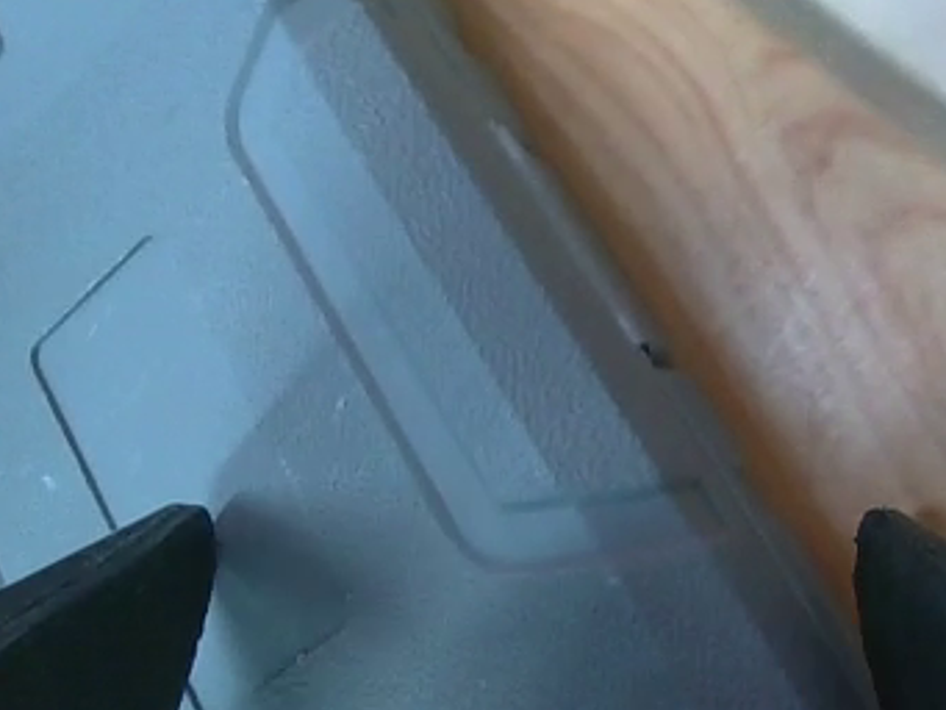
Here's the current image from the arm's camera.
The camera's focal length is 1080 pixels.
required lateral move for the grey case at column 187, row 220 = left
